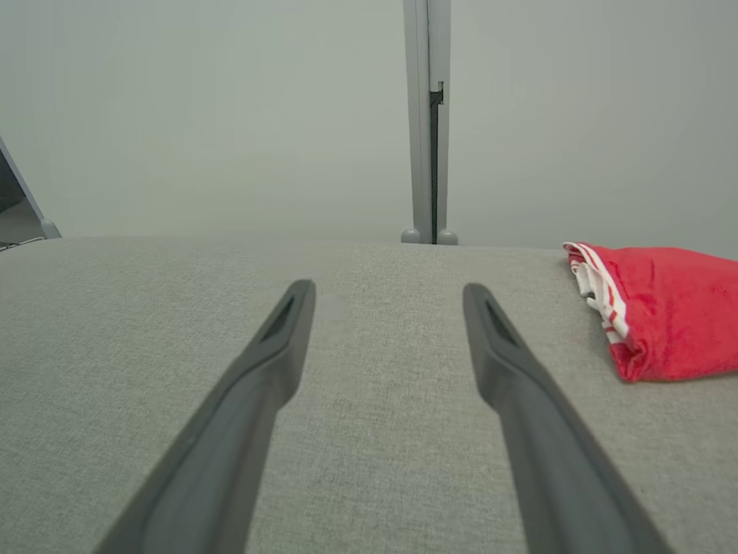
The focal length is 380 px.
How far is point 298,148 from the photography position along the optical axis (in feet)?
2.312

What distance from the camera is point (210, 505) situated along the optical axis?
5.6 cm

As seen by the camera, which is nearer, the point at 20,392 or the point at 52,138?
the point at 20,392

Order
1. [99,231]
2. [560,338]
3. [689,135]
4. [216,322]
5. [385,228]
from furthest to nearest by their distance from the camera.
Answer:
[99,231]
[385,228]
[689,135]
[216,322]
[560,338]

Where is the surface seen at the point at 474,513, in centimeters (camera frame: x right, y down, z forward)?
(5.2, 11.7, 18.2)

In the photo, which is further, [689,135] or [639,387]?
[689,135]

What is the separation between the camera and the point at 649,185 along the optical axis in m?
0.570

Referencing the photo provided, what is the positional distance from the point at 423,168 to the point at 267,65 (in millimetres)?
317

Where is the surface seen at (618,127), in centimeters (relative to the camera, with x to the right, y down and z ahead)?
(38.2, -23.0, 54.0)

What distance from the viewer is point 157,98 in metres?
0.733

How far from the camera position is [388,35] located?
0.565 m

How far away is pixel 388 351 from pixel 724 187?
0.633 meters

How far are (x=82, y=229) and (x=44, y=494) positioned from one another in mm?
985

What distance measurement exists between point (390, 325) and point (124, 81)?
0.770 m

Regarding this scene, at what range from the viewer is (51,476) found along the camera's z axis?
226 mm

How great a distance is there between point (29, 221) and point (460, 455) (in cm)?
225.1

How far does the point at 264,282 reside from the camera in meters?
0.384

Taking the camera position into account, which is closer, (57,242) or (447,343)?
(447,343)

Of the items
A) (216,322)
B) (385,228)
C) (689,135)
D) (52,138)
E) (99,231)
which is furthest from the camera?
(99,231)

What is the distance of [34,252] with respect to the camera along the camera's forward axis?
54.1cm

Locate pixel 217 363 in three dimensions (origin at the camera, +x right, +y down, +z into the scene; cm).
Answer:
(-11.2, 6.4, 28.7)

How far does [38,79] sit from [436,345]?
1006 mm

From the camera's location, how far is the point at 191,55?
2.189 feet
